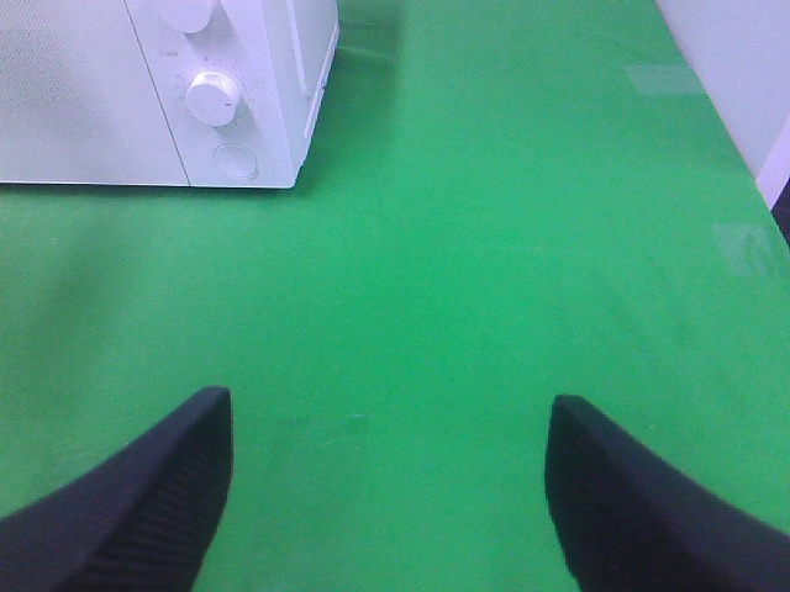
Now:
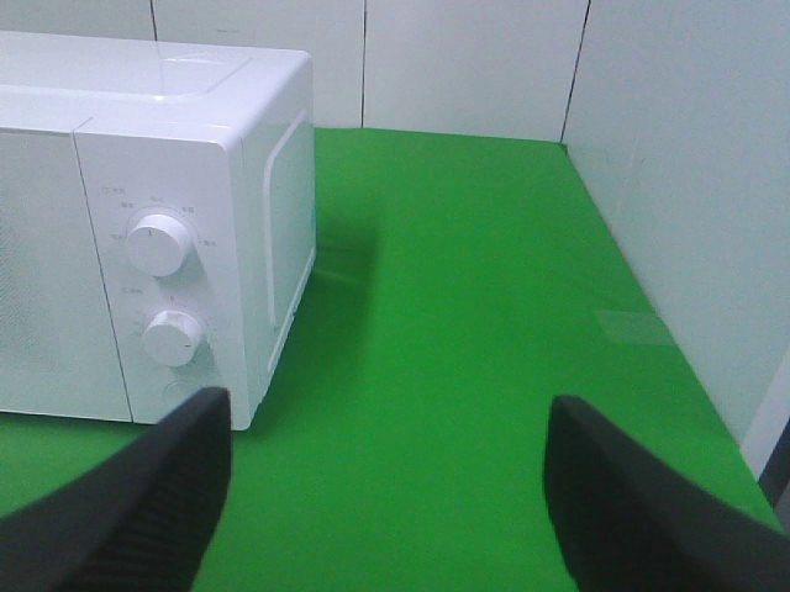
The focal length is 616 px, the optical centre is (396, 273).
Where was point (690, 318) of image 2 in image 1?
[722, 63]
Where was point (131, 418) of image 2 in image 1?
[188, 183]
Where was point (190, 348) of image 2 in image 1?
[231, 107]
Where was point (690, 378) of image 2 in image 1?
[716, 122]
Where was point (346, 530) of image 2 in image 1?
[387, 263]
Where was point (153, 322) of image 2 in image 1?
[193, 83]
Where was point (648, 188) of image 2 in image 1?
out of view
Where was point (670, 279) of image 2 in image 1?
[706, 25]
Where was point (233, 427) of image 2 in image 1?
[280, 184]
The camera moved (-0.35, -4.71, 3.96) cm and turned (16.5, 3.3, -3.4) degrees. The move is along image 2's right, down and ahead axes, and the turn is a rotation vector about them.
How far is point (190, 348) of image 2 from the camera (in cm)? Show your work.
In image 1: (231, 107)
Lens distortion: small
With the camera's turn undone = (231, 107) rotated by (-16.5, -3.3, 3.4) degrees = (204, 277)
Disparity in y = 277 − 348 = -71 px
Pixels from centre = 277 − 273 = 4 px
Depth = (focal length × move down − pixels from centre × move ahead) ÷ disparity = (616 × (-4.71) − 4 × 3.96) ÷ (-71) = (-2901.36 − 15.84) ÷ (-71) = -2917.2 ÷ (-71) = 41.1 cm
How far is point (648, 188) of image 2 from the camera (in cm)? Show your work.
In image 1: out of view, so can't triangulate
Estimated depth ≈ 71.9 cm
